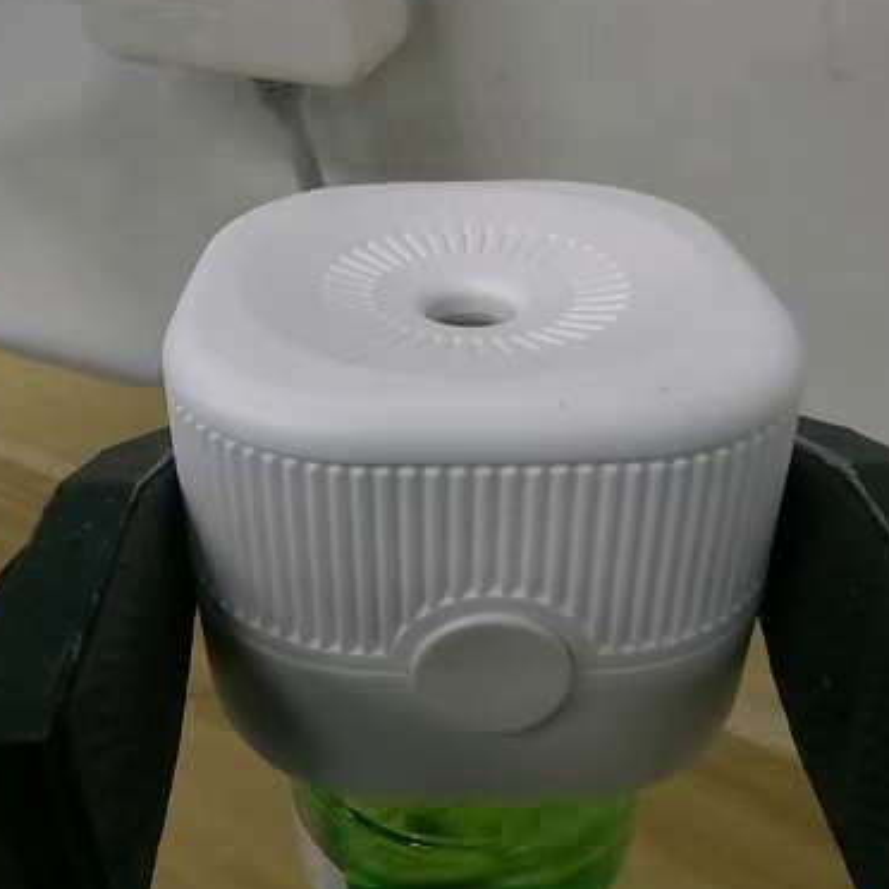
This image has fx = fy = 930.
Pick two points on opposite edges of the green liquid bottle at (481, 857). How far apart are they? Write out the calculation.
Real span ~ 3.4 cm
Edge pixels: (302, 851), (622, 862)
Span in the image = sqrt((622 - 302)**2 + (862 - 851)**2) = 320 px
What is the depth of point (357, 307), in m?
0.085
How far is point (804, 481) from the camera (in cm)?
8.2
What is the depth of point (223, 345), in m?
0.076
